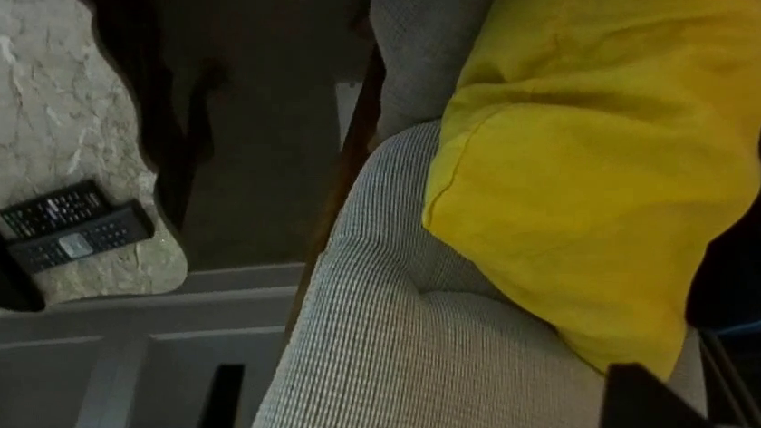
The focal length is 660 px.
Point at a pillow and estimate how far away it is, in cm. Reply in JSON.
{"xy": [608, 170], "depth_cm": 45.5}
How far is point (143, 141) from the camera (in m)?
0.709
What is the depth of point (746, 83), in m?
0.457
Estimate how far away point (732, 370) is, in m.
0.942
